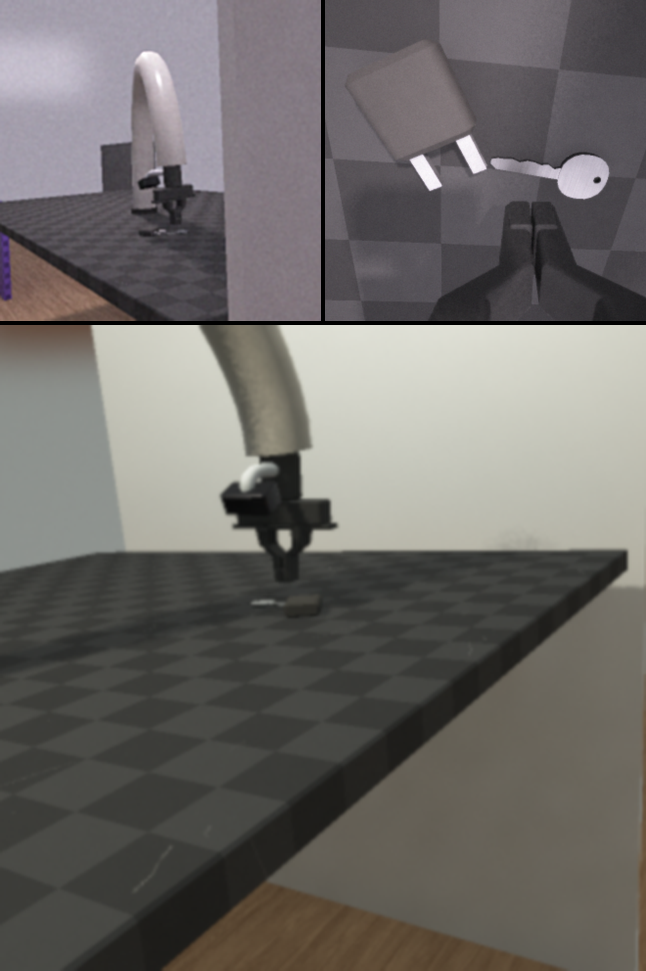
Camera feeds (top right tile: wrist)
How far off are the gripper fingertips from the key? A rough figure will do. It's 33 millimetres.
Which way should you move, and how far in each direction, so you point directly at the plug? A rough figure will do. Needs 42 millimetres to the left and 49 millimetres up to point at the plug.
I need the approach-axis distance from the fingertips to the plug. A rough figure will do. Still 7 millimetres.
